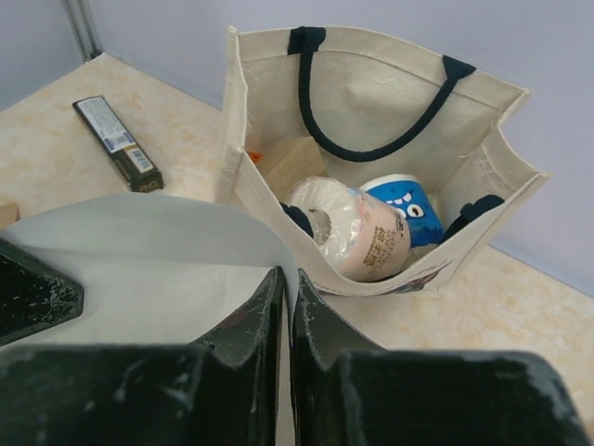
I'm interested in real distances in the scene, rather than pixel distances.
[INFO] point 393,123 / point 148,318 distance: 38 cm
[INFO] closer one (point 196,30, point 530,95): point 530,95
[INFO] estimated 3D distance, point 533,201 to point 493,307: 16 cm
